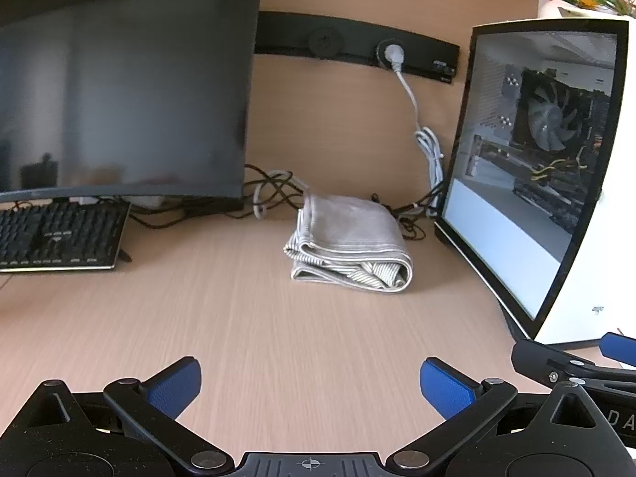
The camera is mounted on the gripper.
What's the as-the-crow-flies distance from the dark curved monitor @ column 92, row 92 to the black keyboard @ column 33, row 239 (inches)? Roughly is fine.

9 in

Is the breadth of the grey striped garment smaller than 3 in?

No

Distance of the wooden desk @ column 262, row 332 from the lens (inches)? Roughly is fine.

14 in

